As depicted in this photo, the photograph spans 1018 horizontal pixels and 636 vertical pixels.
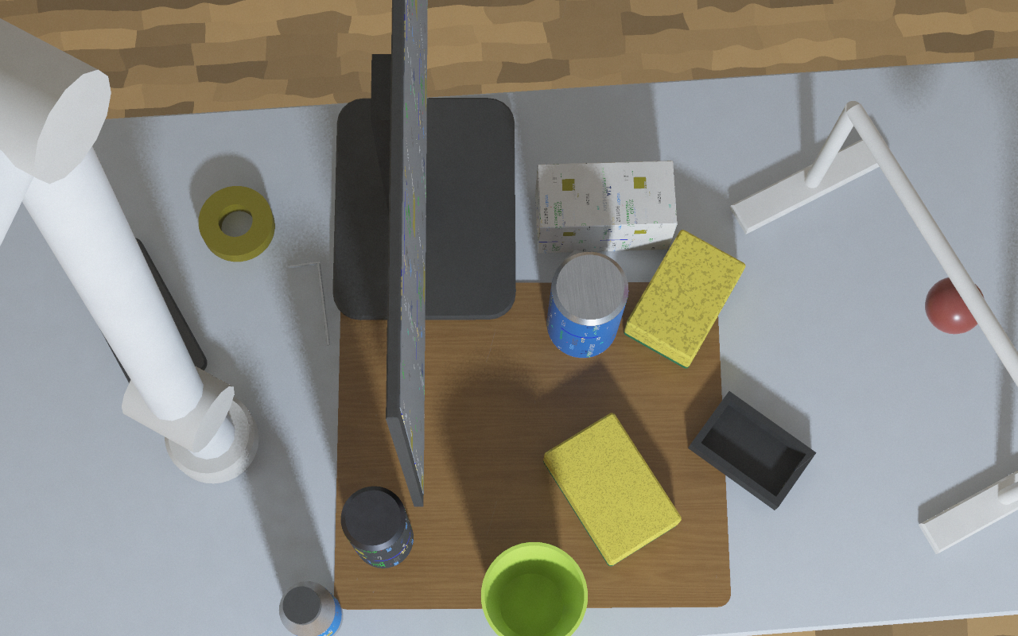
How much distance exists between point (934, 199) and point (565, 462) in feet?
1.455

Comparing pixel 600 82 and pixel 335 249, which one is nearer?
pixel 335 249

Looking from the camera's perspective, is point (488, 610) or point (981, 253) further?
point (981, 253)

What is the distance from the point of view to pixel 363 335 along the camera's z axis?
141.6cm

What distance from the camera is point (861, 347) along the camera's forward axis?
1420 millimetres

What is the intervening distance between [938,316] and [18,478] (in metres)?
0.819

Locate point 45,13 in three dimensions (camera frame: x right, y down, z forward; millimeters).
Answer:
(-743, -489, 2452)

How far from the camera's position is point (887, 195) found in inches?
57.50

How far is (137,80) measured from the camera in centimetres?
242.3

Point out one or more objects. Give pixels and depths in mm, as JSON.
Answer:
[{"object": "tray", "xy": [751, 451], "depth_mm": 1388}, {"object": "ball", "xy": [948, 308], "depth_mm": 1262}]

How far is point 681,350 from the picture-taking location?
54.17 inches

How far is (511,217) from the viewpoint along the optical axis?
1438mm

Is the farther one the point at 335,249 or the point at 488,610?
the point at 335,249

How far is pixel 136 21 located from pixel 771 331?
1413 millimetres

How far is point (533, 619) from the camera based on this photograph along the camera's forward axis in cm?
134.4

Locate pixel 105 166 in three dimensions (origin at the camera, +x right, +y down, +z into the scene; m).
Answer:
(-0.385, -0.145, 1.459)

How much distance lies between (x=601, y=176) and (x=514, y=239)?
0.108 m

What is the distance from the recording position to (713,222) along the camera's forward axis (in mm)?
1451
